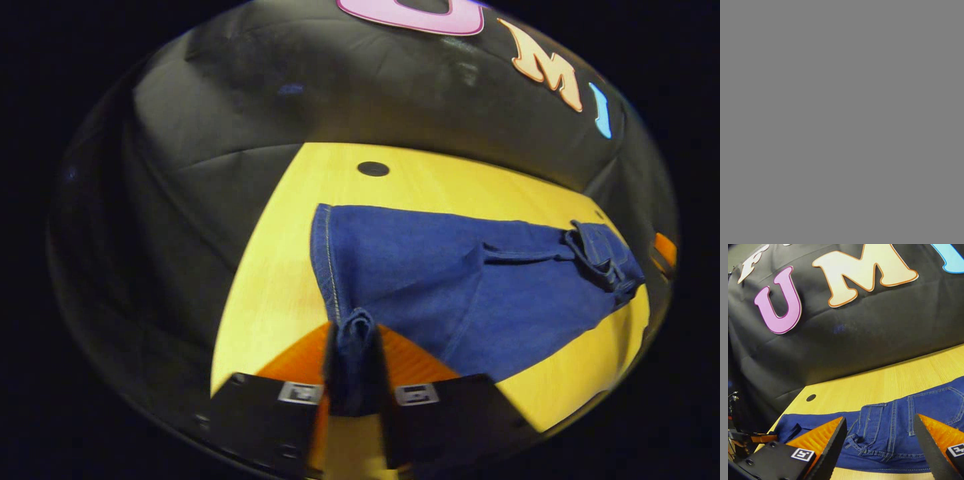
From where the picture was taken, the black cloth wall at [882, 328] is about 49 cm away.
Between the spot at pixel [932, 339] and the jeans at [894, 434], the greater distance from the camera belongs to the spot at pixel [932, 339].
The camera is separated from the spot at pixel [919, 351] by 49 cm.
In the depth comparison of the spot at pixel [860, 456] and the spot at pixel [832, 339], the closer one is the spot at pixel [860, 456].
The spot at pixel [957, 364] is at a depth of 34 cm.
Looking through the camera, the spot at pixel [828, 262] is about 42 cm away.
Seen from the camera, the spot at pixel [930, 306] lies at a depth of 40 cm.
